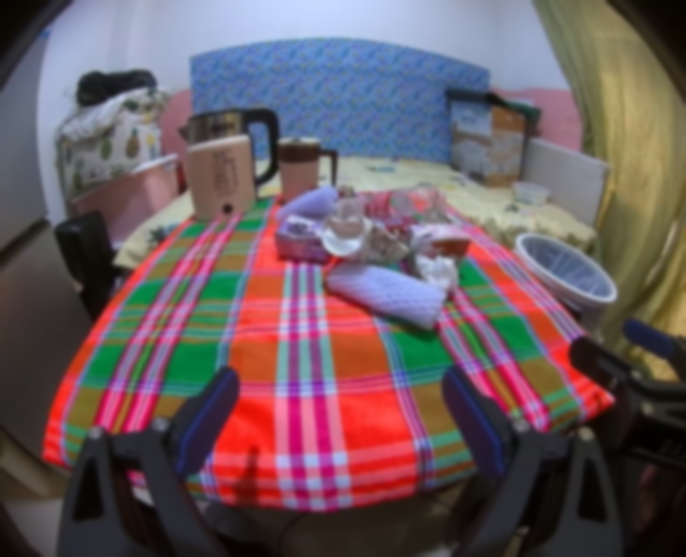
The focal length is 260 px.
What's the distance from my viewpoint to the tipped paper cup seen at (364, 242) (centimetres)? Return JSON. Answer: {"value_cm": 23.7}
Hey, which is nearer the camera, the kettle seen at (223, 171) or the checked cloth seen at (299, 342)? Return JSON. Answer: {"value": "checked cloth"}
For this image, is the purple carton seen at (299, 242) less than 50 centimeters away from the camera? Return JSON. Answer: {"value": true}
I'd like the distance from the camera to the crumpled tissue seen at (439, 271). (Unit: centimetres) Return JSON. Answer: {"value_cm": 25.5}
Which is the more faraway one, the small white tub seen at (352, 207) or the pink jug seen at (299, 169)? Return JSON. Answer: {"value": "pink jug"}
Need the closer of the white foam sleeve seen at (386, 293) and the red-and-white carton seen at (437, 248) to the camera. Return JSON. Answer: {"value": "white foam sleeve"}
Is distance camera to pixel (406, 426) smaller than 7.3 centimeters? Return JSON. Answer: {"value": false}
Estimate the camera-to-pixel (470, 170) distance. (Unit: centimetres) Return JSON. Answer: {"value_cm": 131.4}
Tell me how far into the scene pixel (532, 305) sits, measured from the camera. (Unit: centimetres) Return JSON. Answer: {"value_cm": 25.3}
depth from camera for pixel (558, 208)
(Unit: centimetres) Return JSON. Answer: {"value_cm": 96.3}
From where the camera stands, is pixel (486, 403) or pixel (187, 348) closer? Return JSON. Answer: {"value": "pixel (486, 403)"}
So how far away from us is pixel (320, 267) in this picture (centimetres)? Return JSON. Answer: {"value_cm": 30.6}
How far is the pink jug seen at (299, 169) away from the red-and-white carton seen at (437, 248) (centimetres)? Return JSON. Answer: {"value_cm": 31.7}
